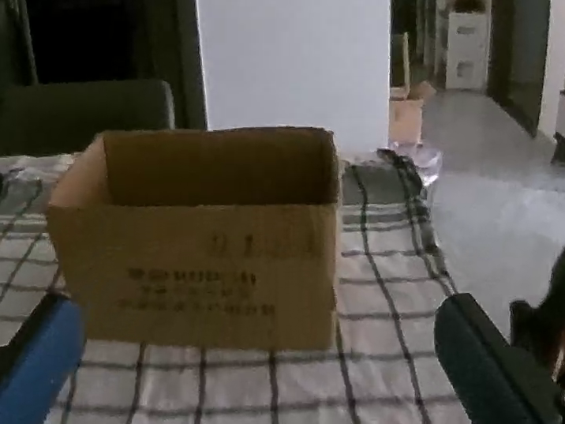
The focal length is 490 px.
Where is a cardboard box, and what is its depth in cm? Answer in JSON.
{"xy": [204, 239], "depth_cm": 35.5}
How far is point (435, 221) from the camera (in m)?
1.899
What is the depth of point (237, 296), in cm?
37.9
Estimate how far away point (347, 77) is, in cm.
152.3
